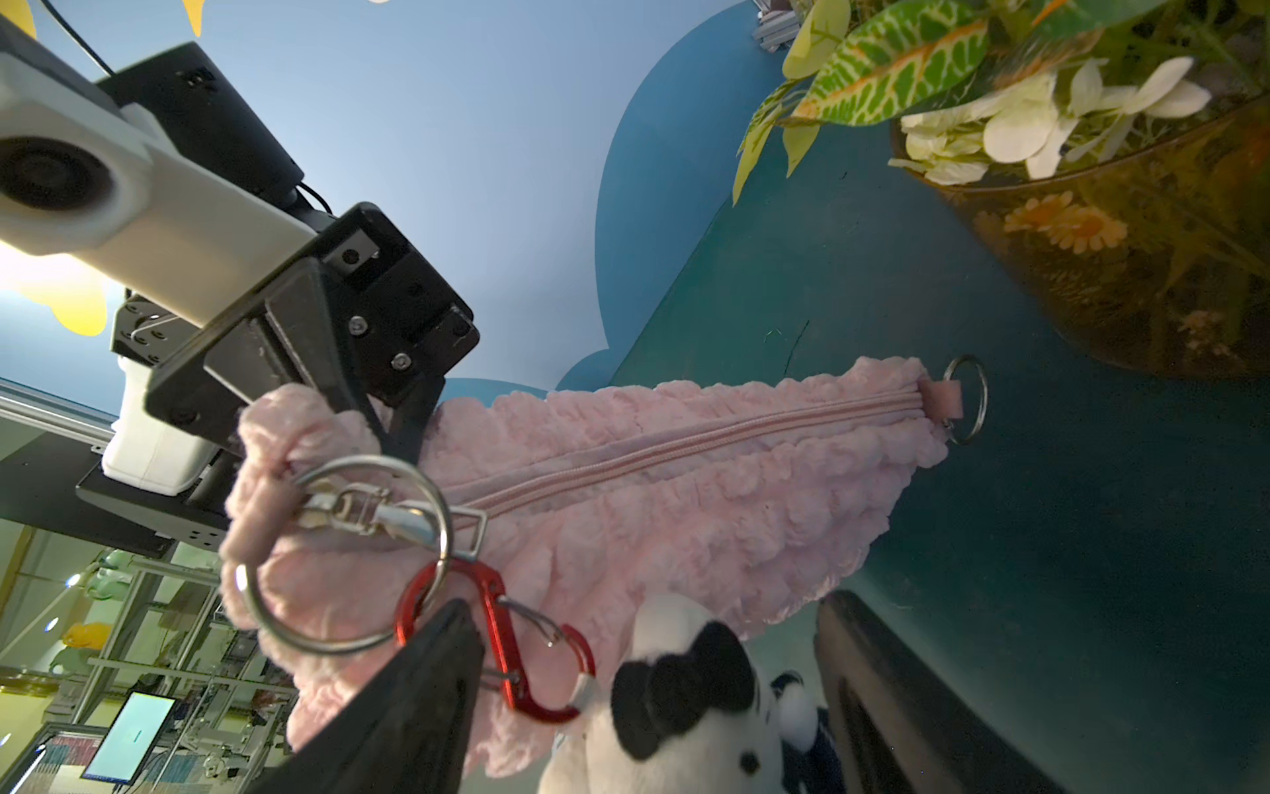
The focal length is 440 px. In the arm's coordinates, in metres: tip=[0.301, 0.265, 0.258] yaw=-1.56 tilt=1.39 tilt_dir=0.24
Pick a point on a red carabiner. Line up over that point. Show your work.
Red carabiner: pixel (508, 646)
Going straight down, the gripper lands at: (1058, 769)
Offset right in the picture ≈ -0.045 m
Offset up in the picture ≈ 0.004 m
Picture right, in the arm's axes = (cos(yaw), sin(yaw)) = (cos(-1.56), sin(-1.56)) = (0.011, -1.000)
Picture up, in the arm's axes = (-sin(yaw), cos(yaw)) = (1.000, 0.011)
Move = offset right × picture right + offset up × picture up = -0.045 × (0.011, -1.000) + 0.004 × (1.000, 0.011) = (0.004, 0.045) m
Goal = tip + move = (0.301, 0.265) + (0.004, 0.045) = (0.305, 0.310) m
Length of the move = √(0.004² + 0.045²) = 0.045 m
Lined up before moving (within 0.02 m)? 0.045 ≥ 0.02, so no
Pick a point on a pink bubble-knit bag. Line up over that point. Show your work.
Pink bubble-knit bag: pixel (653, 481)
Going straight down, the gripper lands at: (1058, 769)
Offset right in the picture ≈ -0.029 m
Offset up in the picture ≈ 0.063 m
Picture right, in the arm's axes = (cos(yaw), sin(yaw)) = (cos(-1.56), sin(-1.56)) = (0.011, -1.000)
Picture up, in the arm's axes = (-sin(yaw), cos(yaw)) = (1.000, 0.011)
Move = offset right × picture right + offset up × picture up = -0.029 × (0.011, -1.000) + 0.063 × (1.000, 0.011) = (0.063, 0.030) m
Goal = tip + move = (0.301, 0.265) + (0.063, 0.030) = (0.364, 0.295) m
Length of the move = √(0.063² + 0.030²) = 0.070 m
Lined up before moving (within 0.02 m)? 0.070 ≥ 0.02, so no
